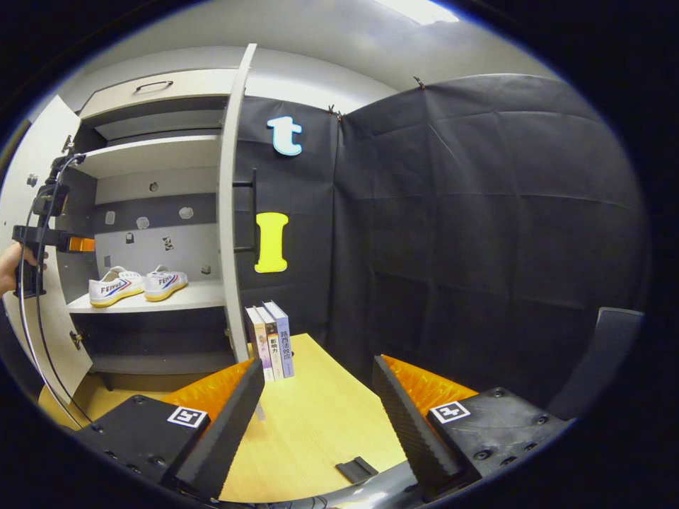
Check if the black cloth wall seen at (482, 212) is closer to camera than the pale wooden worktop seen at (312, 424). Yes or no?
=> no
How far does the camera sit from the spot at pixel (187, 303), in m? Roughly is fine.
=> 0.41 m
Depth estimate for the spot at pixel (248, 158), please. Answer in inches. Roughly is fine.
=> 34 in
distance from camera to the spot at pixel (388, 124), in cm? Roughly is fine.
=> 90 cm
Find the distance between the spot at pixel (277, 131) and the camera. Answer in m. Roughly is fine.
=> 0.94 m
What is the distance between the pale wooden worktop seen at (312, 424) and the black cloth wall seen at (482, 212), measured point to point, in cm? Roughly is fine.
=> 88 cm
